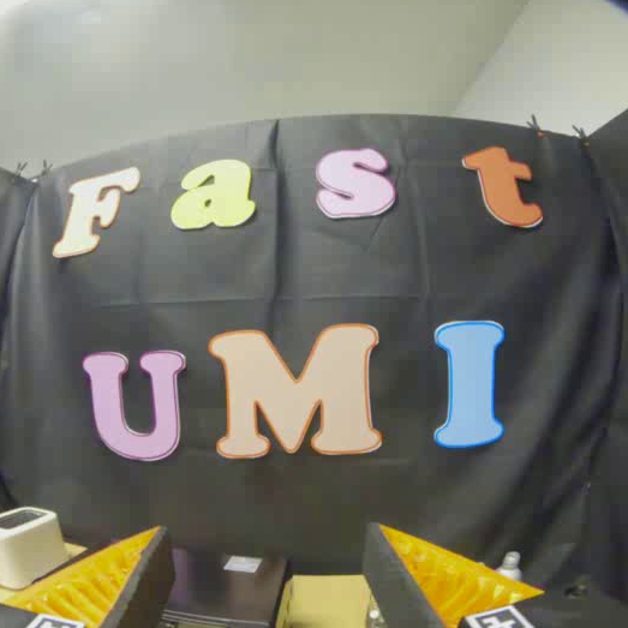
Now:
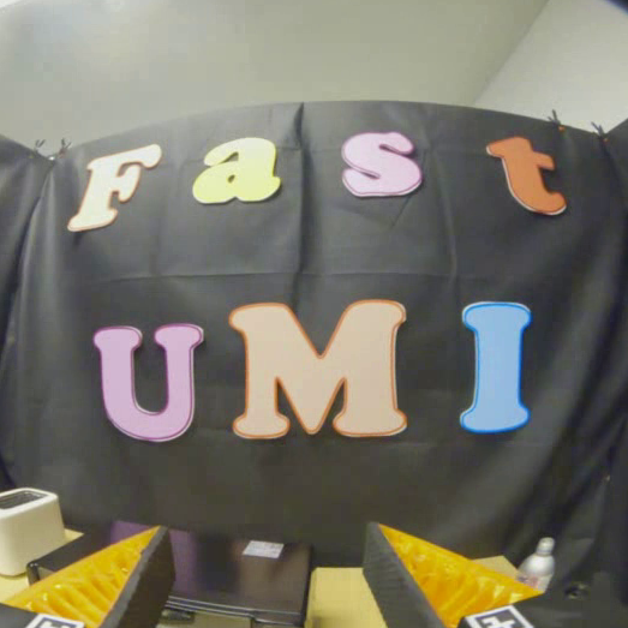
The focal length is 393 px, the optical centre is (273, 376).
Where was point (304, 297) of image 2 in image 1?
[280, 322]
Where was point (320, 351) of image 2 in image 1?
[296, 375]
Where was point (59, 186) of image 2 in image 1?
[43, 210]
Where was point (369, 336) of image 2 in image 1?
[343, 360]
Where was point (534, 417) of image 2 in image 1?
[509, 431]
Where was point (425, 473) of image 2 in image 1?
[402, 487]
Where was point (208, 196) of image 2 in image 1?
[186, 221]
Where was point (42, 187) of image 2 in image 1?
[26, 212]
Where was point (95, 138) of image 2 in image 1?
[76, 160]
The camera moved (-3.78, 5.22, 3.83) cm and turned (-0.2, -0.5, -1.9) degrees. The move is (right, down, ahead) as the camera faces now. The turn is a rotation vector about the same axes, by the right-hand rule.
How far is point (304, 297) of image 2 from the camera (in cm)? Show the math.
Match in image 1: (280, 322)
Lens distortion: too large to triangulate
Depth ≈ 80.2 cm
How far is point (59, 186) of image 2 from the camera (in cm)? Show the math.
Match in image 1: (43, 210)
Lens distortion: too large to triangulate
Depth ≈ 99.7 cm
